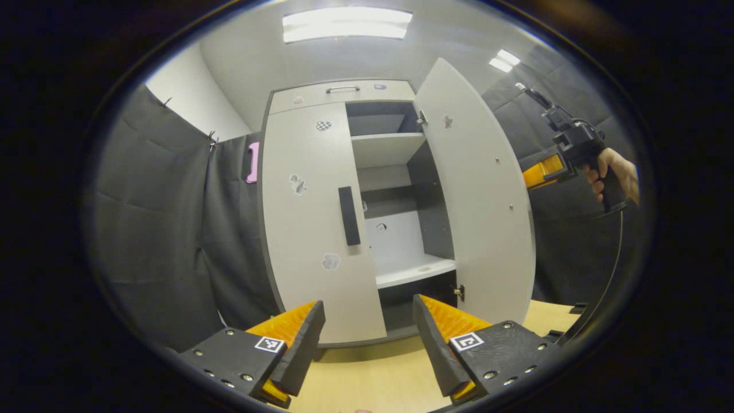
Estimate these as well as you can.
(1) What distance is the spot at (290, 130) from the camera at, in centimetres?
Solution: 48.4 centimetres
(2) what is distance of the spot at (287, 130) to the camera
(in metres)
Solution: 0.483 metres
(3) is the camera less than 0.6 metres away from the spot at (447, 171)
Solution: yes
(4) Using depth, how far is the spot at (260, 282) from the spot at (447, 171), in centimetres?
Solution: 112.9 centimetres
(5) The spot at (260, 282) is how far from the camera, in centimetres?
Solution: 88.9 centimetres
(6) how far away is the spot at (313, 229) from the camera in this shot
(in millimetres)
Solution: 442 millimetres
